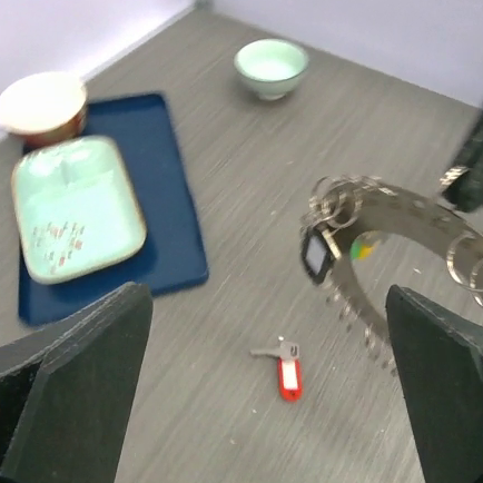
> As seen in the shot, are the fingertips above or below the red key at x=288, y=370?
Above
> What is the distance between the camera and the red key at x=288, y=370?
0.440 meters
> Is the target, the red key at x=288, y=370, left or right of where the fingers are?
Right
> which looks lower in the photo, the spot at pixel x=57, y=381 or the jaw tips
The spot at pixel x=57, y=381
